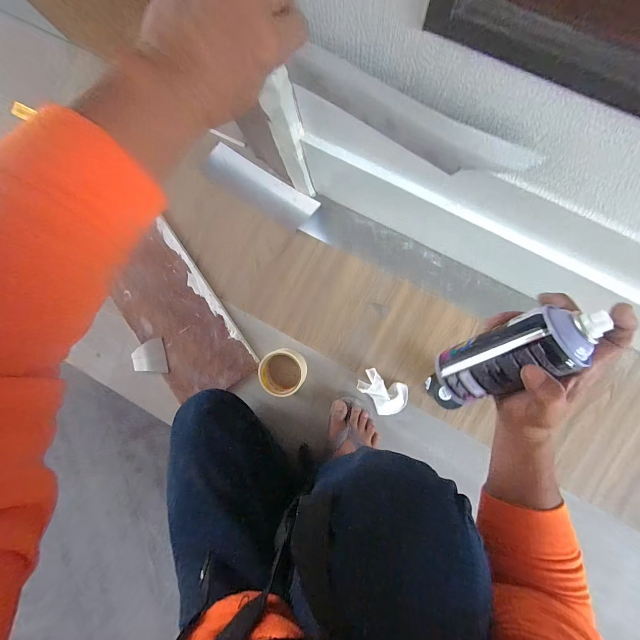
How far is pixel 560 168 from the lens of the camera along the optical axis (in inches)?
10.57

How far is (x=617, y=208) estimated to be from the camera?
27.9 centimetres

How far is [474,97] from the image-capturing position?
245mm

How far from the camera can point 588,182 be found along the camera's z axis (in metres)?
0.268

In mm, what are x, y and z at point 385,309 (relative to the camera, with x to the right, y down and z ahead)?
(136, -21, 613)

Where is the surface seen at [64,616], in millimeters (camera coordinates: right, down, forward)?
(-581, 675, 675)

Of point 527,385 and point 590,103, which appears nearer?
point 590,103

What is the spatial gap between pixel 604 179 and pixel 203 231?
64.2 centimetres

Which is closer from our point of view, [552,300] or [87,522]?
[552,300]

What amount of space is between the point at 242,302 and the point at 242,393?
196 mm

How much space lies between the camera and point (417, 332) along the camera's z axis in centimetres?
60.7

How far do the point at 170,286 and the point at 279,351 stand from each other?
277 mm

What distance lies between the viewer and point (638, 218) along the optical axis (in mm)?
276

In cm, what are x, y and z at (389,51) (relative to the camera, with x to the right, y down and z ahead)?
(5.7, -22.0, 24.3)

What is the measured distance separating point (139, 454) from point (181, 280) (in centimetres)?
40.9

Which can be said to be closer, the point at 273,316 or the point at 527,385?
the point at 527,385

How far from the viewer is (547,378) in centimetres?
26.4

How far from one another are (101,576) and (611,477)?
1.110 meters

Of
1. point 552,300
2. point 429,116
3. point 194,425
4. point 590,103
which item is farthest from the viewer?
point 194,425

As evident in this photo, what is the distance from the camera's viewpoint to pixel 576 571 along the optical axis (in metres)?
0.313

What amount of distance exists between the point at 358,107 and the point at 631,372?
0.685 m

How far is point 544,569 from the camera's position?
1.027 ft

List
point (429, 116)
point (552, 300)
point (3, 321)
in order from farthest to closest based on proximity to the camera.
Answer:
1. point (552, 300)
2. point (429, 116)
3. point (3, 321)
